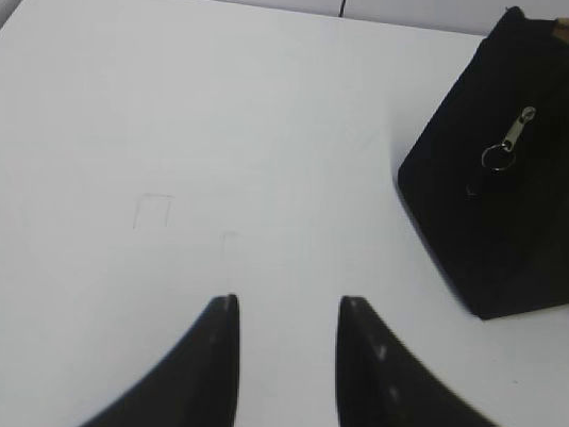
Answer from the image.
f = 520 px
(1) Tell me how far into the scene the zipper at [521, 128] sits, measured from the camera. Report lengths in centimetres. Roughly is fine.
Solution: around 35 centimetres
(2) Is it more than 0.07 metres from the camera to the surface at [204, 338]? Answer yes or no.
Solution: yes
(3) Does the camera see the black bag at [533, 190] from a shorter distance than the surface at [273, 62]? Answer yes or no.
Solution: yes
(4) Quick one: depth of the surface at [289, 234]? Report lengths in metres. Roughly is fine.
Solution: around 0.45 metres
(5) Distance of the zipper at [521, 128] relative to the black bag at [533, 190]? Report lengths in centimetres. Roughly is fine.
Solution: around 4 centimetres
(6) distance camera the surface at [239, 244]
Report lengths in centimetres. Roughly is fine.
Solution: around 44 centimetres
